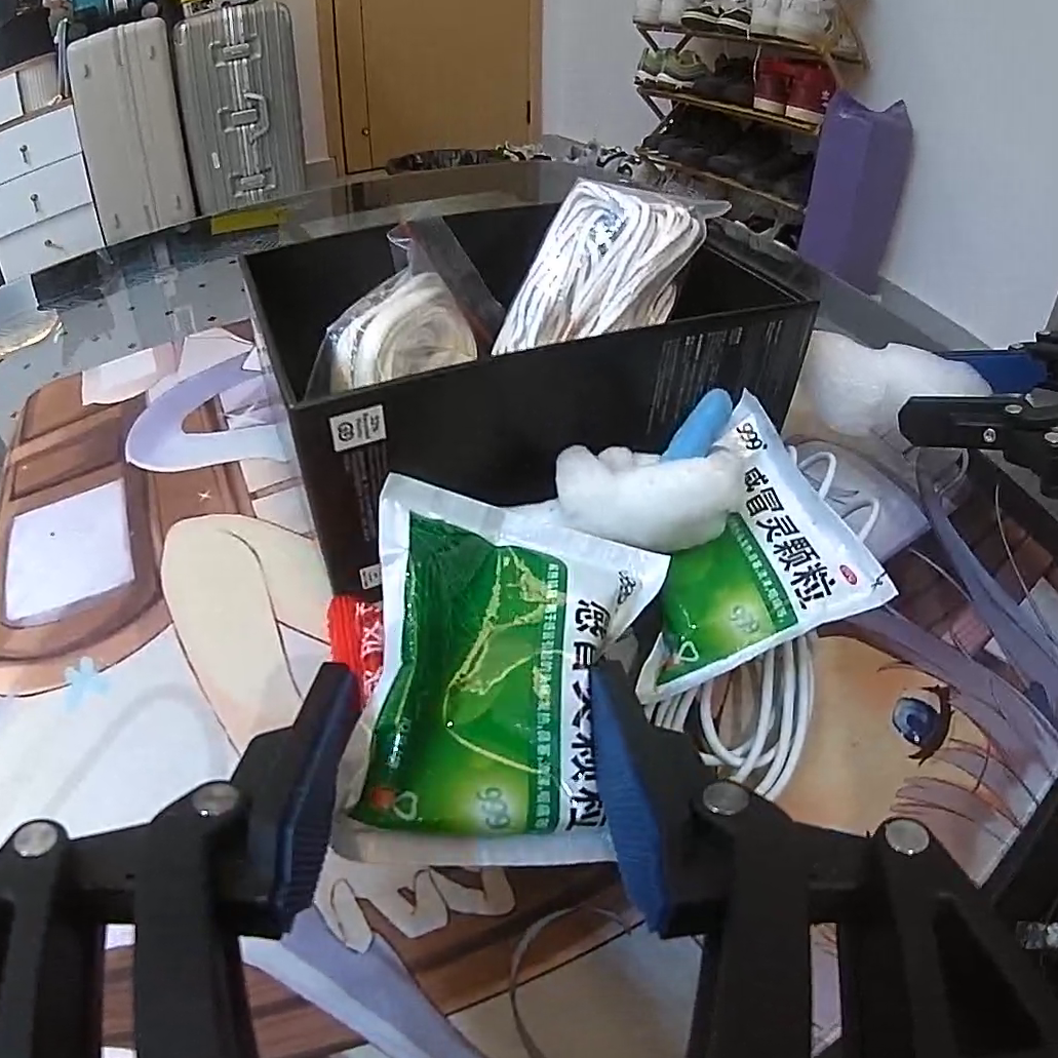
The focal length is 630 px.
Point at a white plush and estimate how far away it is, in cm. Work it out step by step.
Position in the image: (628, 497)
Edge pixels: (645, 550), (648, 455)
Size in pixels = sqrt((648 - 645)**2 + (550 - 455)**2) = 95 px
Actual size ~ 2.3 cm
Depth = focal length * actual size / size in pixels = 630 * 2.3 / 95 = 15.3 cm
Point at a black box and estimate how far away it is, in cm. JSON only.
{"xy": [485, 428], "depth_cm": 16.3}
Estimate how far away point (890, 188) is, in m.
1.142
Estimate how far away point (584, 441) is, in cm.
18.2
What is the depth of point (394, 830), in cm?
10.3
